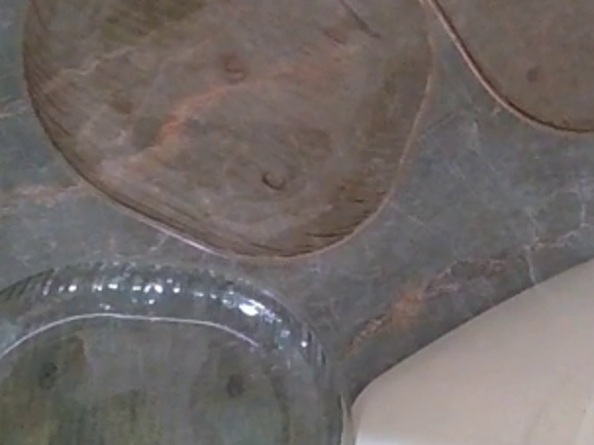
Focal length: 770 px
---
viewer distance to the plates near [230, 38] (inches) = 11.8
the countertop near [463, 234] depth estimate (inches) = 12.5
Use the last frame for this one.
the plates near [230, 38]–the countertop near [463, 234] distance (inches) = 4.8
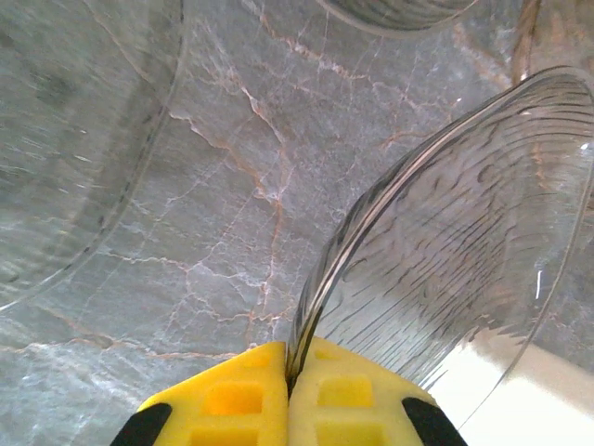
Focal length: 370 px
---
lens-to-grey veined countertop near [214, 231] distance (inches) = 5.3
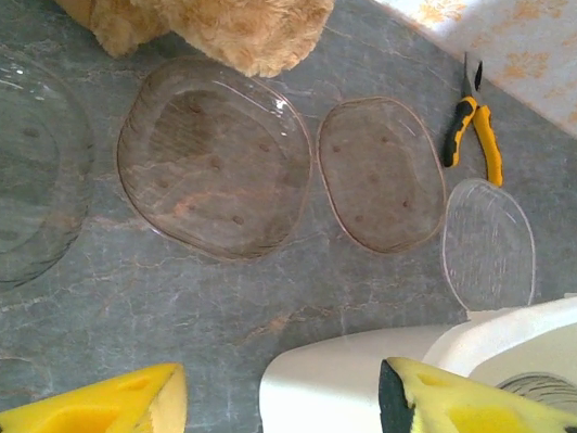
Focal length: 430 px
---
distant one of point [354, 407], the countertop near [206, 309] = countertop near [206, 309]
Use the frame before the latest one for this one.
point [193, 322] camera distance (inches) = 5.5
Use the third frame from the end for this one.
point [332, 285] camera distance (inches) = 11.6
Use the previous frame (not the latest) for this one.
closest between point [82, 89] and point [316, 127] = point [82, 89]
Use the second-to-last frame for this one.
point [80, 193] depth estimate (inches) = 4.5
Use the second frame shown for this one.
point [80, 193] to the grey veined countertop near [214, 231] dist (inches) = 1.8
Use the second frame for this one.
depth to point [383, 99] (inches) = 5.8
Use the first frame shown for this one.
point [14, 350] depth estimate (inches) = 10.1
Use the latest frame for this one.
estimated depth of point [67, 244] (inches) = 10.2
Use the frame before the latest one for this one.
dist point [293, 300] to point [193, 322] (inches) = 1.7
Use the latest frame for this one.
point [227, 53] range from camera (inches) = 9.6
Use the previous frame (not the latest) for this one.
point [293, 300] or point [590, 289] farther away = point [590, 289]
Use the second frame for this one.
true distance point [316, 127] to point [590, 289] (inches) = 9.7
